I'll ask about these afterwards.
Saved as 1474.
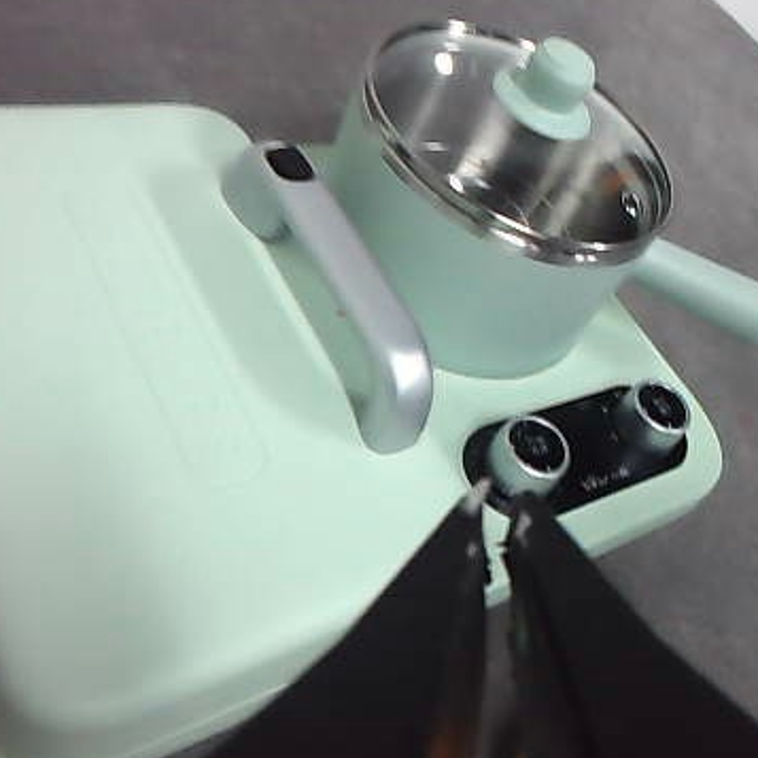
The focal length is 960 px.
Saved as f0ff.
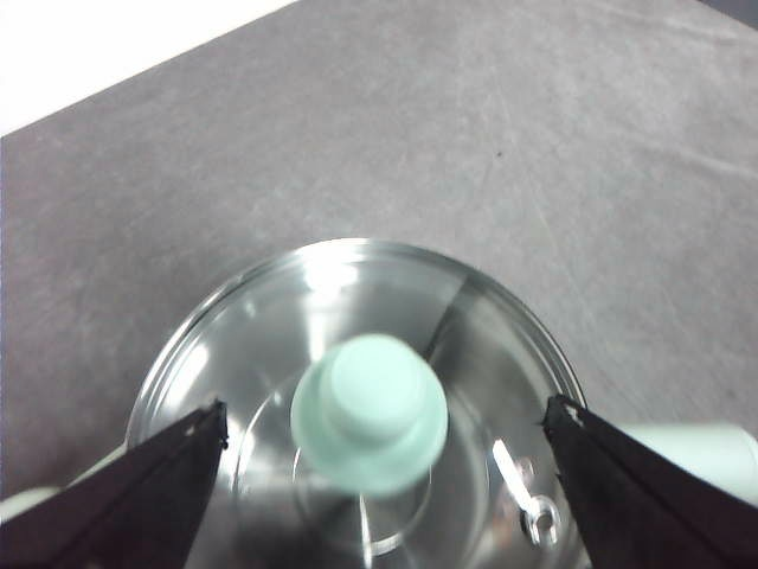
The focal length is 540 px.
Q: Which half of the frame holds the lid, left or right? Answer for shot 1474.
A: right
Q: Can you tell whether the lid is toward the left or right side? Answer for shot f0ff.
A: left
